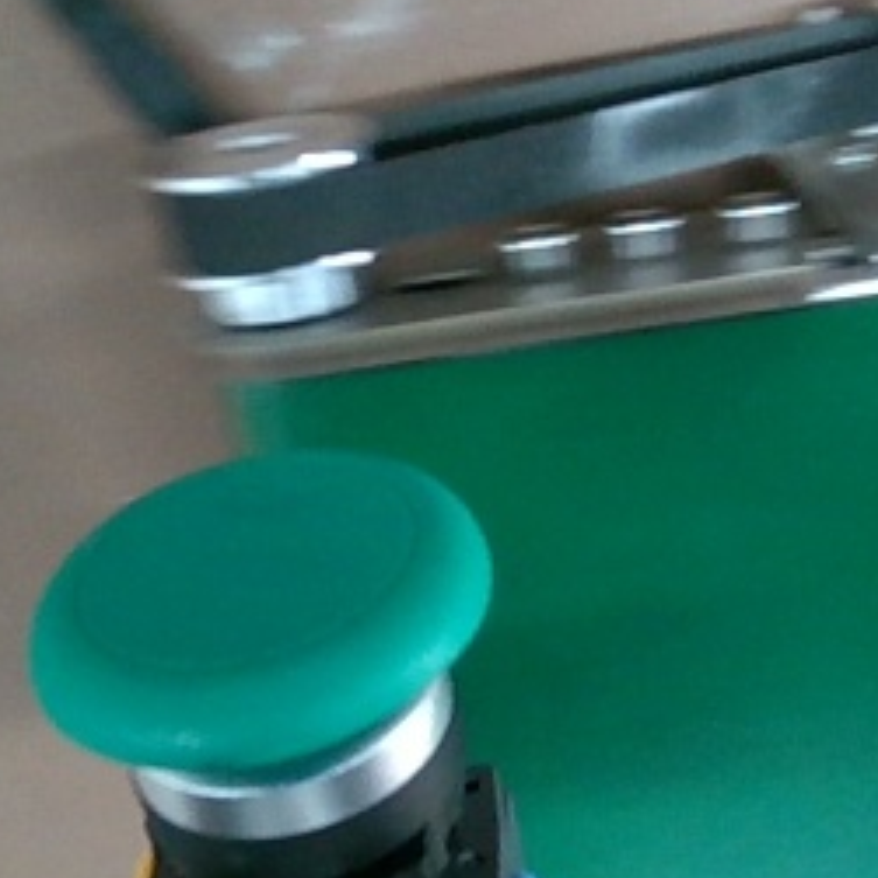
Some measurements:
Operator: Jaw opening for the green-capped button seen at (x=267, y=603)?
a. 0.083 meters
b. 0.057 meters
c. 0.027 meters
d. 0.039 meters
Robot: d. 0.039 meters
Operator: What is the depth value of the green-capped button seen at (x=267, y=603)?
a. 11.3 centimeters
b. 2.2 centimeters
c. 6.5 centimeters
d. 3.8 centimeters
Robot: a. 11.3 centimeters
